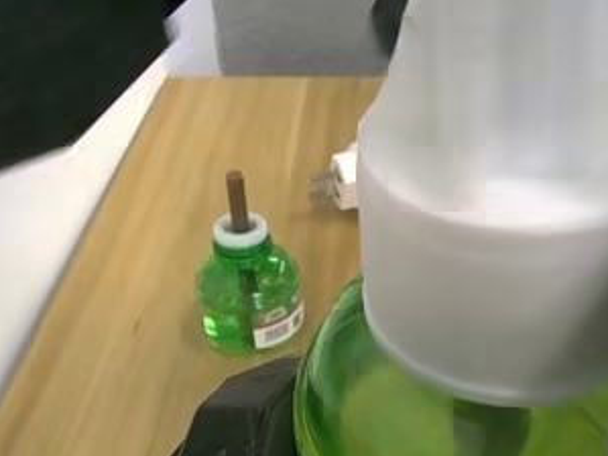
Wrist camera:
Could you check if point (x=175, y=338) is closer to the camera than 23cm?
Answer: no
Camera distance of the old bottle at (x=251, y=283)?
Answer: 33.0cm
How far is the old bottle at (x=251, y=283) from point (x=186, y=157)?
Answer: 18.8cm
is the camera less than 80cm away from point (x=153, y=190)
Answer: yes
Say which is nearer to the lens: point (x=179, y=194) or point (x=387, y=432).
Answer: point (x=387, y=432)
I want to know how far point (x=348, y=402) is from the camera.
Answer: 7.2cm
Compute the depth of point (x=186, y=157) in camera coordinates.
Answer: 50.0cm
